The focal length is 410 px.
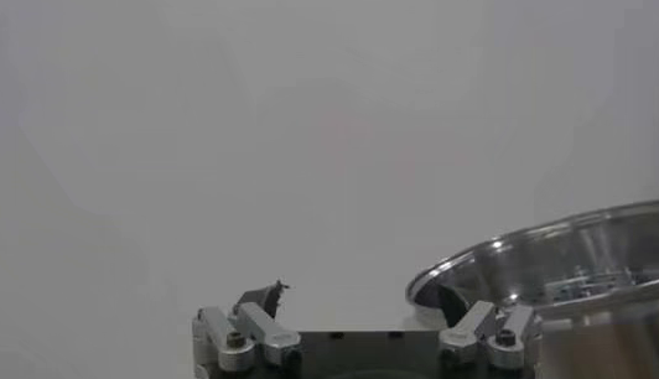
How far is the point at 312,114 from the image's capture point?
0.694 m

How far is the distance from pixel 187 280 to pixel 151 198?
5.63 inches

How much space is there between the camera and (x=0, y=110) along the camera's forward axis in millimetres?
624

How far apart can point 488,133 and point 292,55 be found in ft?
1.247

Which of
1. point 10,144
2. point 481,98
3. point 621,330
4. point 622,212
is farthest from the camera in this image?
point 481,98

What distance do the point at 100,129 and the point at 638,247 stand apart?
2.435 ft

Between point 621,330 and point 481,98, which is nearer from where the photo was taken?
point 621,330

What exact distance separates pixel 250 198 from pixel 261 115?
13.9 cm

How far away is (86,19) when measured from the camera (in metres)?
0.643

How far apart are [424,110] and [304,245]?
12.57 inches

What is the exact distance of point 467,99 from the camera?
746 millimetres

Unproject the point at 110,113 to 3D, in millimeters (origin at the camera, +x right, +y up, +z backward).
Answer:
(-344, 120, -648)

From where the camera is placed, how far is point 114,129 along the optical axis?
25.52 inches

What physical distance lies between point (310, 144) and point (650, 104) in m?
0.729

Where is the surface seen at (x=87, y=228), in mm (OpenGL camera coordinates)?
(-380, -61, -641)

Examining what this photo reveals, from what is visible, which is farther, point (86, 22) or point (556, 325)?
point (86, 22)

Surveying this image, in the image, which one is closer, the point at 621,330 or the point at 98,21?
the point at 621,330

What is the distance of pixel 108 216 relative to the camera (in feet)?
2.118

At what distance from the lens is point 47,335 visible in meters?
0.629

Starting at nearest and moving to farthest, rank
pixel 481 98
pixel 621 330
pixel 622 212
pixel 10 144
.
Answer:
pixel 621 330 → pixel 622 212 → pixel 10 144 → pixel 481 98

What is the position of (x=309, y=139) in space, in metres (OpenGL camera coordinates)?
(-0.034, 0.084, -0.691)

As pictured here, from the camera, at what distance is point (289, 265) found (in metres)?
0.678

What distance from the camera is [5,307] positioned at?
2.037 ft
